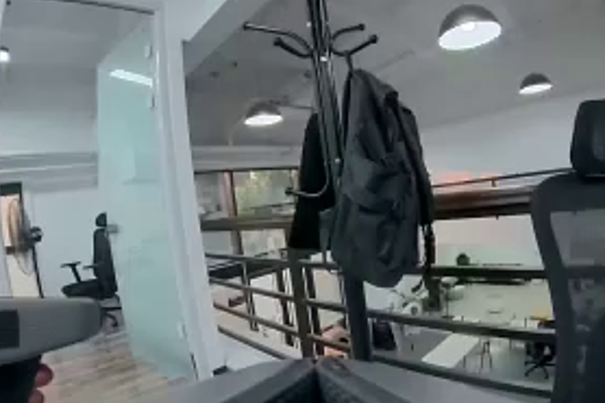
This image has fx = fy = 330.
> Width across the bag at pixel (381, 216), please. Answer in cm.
The width of the bag at pixel (381, 216) is 15.9 centimetres.
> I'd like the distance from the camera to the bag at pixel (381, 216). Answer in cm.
Seen from the camera, the bag at pixel (381, 216) lies at a depth of 55.2 centimetres.
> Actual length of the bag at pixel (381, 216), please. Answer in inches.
The true length of the bag at pixel (381, 216), not its pixel size, is 15.4 inches.
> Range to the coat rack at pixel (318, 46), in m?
The coat rack at pixel (318, 46) sits 0.731 metres from the camera.
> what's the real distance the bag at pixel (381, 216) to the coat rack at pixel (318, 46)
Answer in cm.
The Euclidean distance from the bag at pixel (381, 216) to the coat rack at pixel (318, 46) measures 44.1 centimetres.
